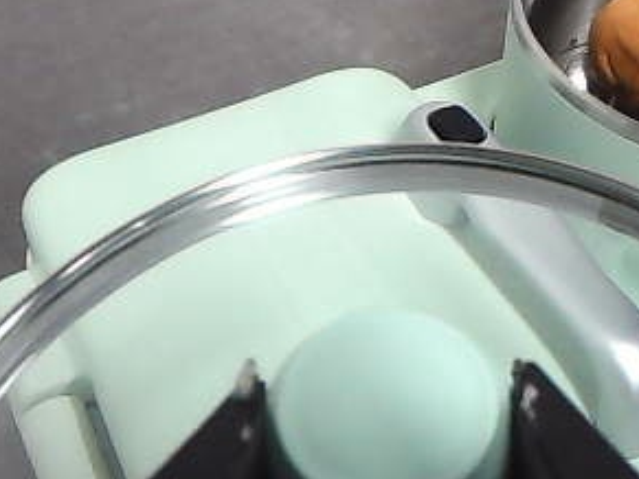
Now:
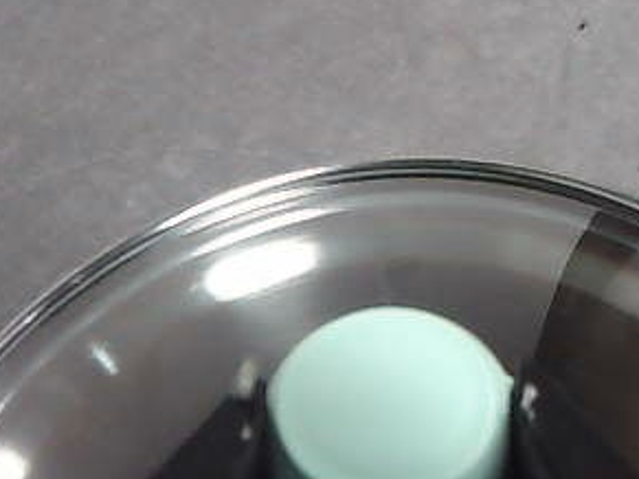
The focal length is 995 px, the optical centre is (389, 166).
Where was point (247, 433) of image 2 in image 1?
on the gripper
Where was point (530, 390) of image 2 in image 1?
on the gripper
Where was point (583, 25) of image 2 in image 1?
out of view
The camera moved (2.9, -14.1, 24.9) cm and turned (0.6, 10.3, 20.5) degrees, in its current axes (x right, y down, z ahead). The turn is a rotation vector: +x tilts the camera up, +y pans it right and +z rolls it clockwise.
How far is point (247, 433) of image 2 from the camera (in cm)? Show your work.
In image 1: it moves with the camera, so can't triangulate
Depth by eye ~ 10.3 cm
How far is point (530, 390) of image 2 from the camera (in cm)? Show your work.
In image 1: it moves with the camera, so can't triangulate
Depth by eye ~ 11.0 cm
